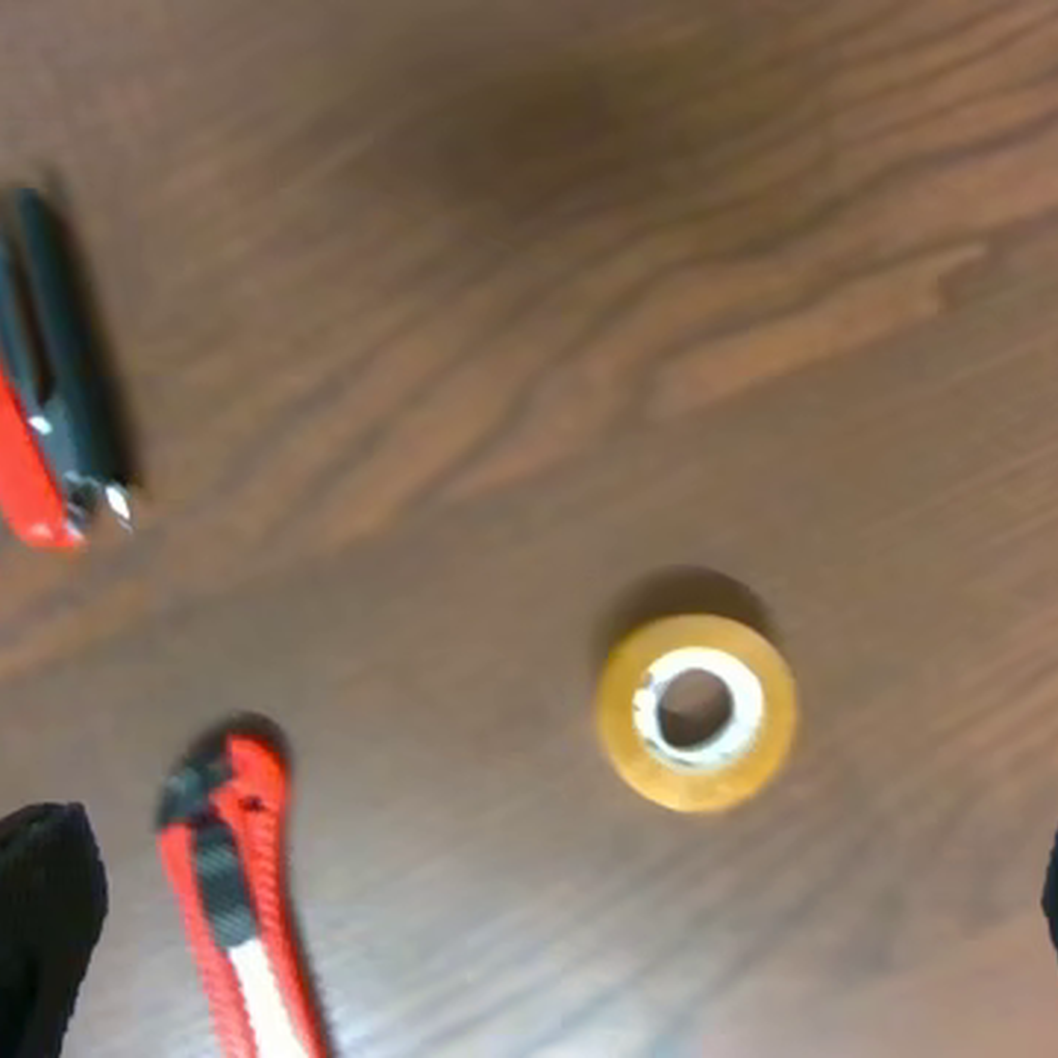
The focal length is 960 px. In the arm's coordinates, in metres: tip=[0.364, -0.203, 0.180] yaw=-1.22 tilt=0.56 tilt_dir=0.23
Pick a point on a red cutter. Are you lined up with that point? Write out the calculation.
Red cutter: at (224, 789)
Where the gripper would land: (509, 721)
Gap right in the image ≈ -0.080 m
Gap up in the image ≈ -0.018 m
Image right, in the arm's axes = (cos(yaw), sin(yaw)) = (cos(-1.22), sin(-1.22)) = (0.344, -0.939)
Image up, in the arm's axes = (-sin(yaw), cos(yaw)) = (0.939, 0.344)
Move = gap right × image right + gap up × image up = -0.080 × (0.344, -0.939) + (-0.018) × (0.939, 0.344) = (-0.044, 0.069) m
New position = tip + move = (0.364, -0.203) + (-0.044, 0.069) = (0.320, -0.134) m
Distance to move = √((-0.044)² + 0.069²) = 0.082 m
Lined up (within 0.02 m)? 0.082 ≥ 0.02, so no
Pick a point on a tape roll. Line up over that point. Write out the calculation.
Tape roll: at (700, 777)
Where the gripper would land: (509, 721)
Gap right in the image ≈ 0.052 m
Gap up in the image ≈ -0.014 m
Image right, in the arm's axes = (cos(yaw), sin(yaw)) = (cos(-1.22), sin(-1.22)) = (0.344, -0.939)
Image up, in the arm's axes = (-sin(yaw), cos(yaw)) = (0.939, 0.344)
Move = gap right × image right + gap up × image up = 0.052 × (0.344, -0.939) + (-0.014) × (0.939, 0.344) = (0.005, -0.054) m
New position = tip + move = (0.364, -0.203) + (0.005, -0.054) = (0.369, -0.257) m
Distance to move = √(0.005² + (-0.054)²) = 0.054 m
Lined up already (within 0.02 m)? 0.054 ≥ 0.02, so no
